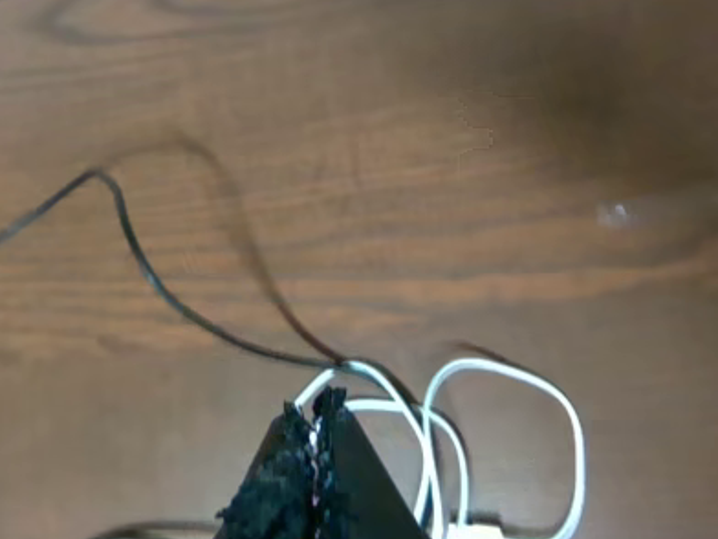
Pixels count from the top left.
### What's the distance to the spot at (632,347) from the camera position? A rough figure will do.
About 32 cm.

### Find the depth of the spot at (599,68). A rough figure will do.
Its depth is about 34 cm.

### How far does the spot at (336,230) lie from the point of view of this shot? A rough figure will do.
36 cm or so.

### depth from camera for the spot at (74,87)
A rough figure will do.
That's 40 cm.

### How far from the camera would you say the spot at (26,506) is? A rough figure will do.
Close to 36 cm.

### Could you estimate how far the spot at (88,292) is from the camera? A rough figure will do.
38 cm from the camera.

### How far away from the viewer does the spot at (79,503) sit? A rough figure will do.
I'd say 36 cm.

